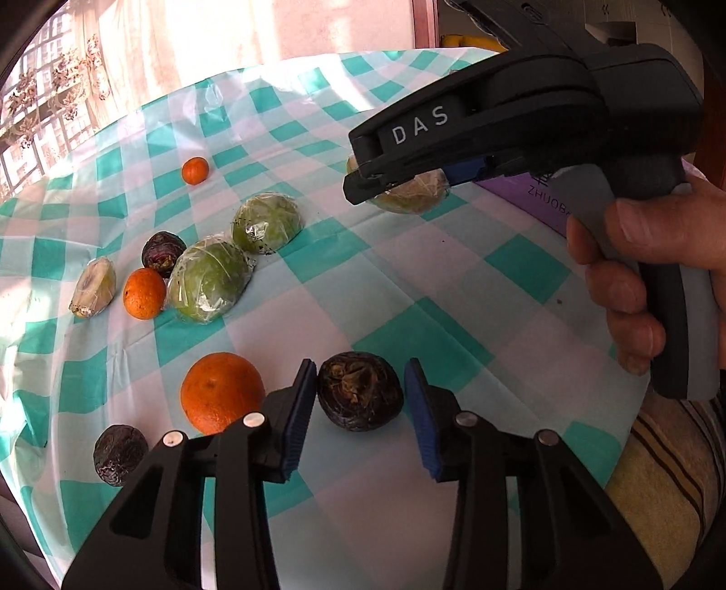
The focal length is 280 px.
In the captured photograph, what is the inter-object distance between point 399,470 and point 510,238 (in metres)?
0.19

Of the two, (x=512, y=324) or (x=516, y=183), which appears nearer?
(x=512, y=324)

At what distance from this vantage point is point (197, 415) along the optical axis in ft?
0.31

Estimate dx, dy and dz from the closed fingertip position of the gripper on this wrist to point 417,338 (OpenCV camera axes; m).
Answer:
(0.030, -0.014, 0.016)

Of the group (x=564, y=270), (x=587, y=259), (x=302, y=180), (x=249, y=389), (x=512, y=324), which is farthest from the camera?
(x=302, y=180)

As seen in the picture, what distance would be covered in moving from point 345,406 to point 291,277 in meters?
0.10

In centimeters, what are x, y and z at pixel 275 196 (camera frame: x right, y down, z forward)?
(-6.8, -8.0, 20.1)

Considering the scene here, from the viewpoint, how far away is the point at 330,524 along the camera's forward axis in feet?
0.29

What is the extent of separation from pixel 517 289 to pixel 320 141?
1.203 ft

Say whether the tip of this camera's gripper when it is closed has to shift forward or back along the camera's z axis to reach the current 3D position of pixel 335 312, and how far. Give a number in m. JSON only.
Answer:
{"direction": "forward", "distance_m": 0.032}

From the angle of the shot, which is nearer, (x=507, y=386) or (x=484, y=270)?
(x=507, y=386)

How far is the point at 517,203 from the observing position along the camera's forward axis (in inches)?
8.82

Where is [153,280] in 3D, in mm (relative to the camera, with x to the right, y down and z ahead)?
(-148, -13, 158)

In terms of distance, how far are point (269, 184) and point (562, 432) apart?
1.127ft

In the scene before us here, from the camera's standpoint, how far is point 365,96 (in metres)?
0.46

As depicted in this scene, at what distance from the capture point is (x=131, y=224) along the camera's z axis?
11.47 inches

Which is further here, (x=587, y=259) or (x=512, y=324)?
(x=512, y=324)

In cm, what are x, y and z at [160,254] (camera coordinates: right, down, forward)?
(-15.4, -3.4, 17.1)

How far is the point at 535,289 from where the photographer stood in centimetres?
16.2

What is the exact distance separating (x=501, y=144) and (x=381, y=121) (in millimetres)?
40

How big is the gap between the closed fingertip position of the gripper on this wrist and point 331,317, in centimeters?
4.2

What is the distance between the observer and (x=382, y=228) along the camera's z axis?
8.35 inches

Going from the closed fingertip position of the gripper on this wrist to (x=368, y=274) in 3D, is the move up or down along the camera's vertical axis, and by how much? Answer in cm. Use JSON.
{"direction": "up", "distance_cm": 5.0}

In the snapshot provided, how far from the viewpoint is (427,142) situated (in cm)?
6.9

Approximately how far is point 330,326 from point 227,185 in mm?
275

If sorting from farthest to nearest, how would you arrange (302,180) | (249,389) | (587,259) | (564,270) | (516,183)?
1. (302,180)
2. (516,183)
3. (564,270)
4. (249,389)
5. (587,259)

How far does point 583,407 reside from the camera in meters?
0.11
